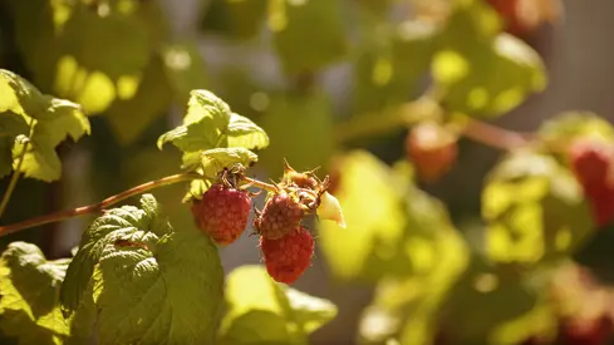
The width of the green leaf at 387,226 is 1.6 in.
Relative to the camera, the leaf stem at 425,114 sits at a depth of 21.3 in.
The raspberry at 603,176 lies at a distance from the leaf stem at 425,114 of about 2.7 in.
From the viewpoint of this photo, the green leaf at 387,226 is 21.4 in away.
